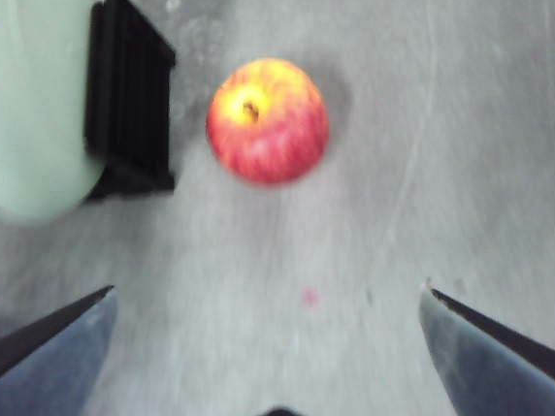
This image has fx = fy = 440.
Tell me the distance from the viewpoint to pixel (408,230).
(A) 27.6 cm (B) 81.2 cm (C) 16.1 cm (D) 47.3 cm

A

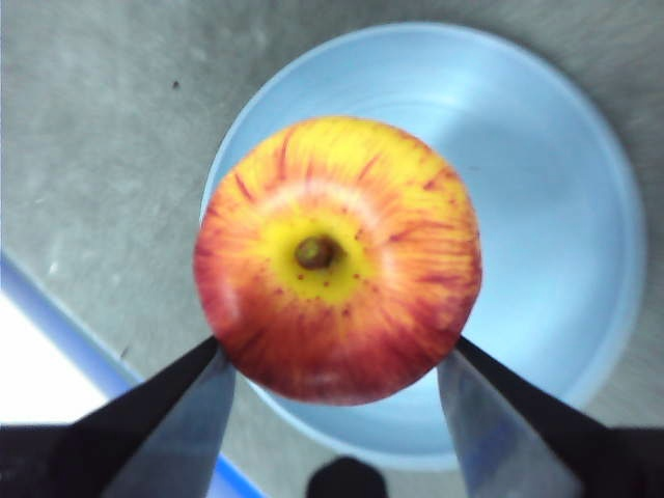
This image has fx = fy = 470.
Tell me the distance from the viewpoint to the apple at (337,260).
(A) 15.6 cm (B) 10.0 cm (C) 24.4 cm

B

